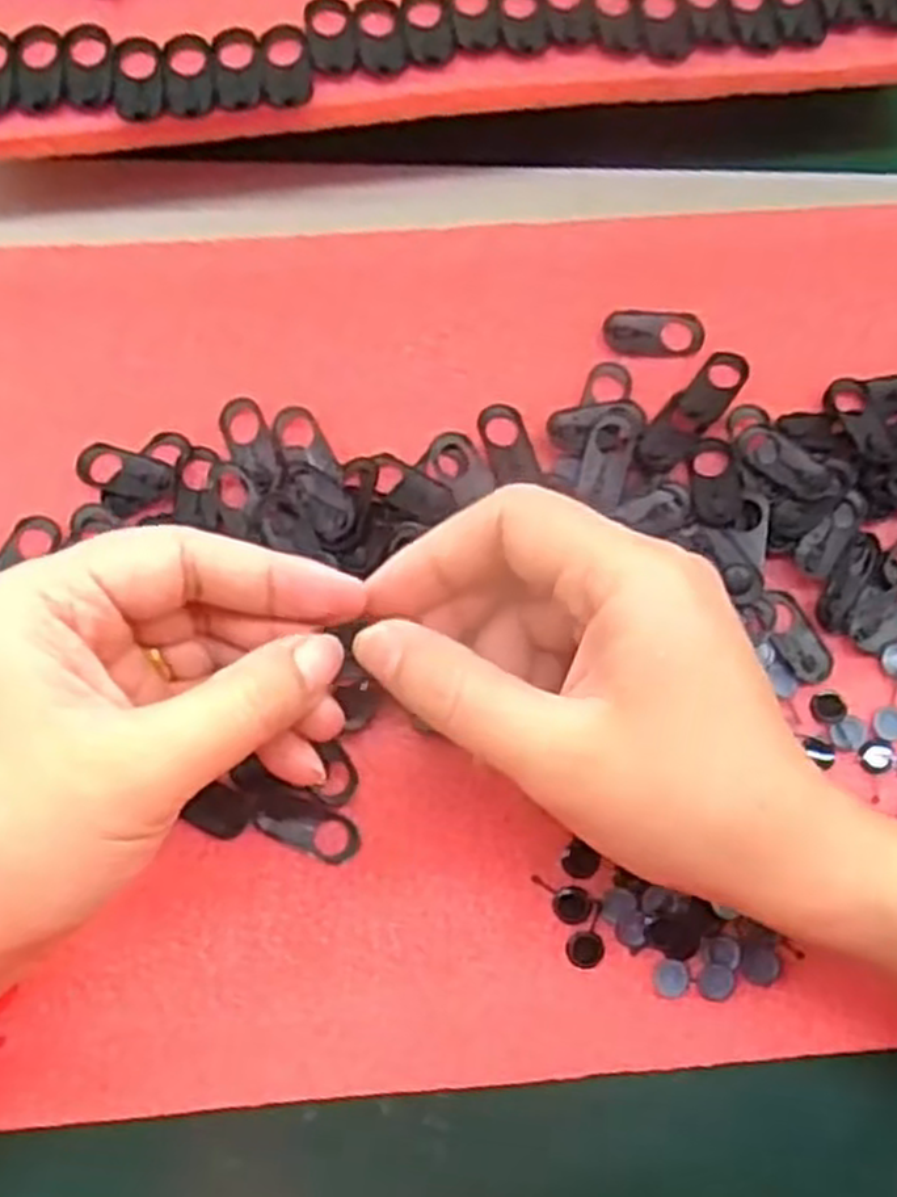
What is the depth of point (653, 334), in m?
0.330
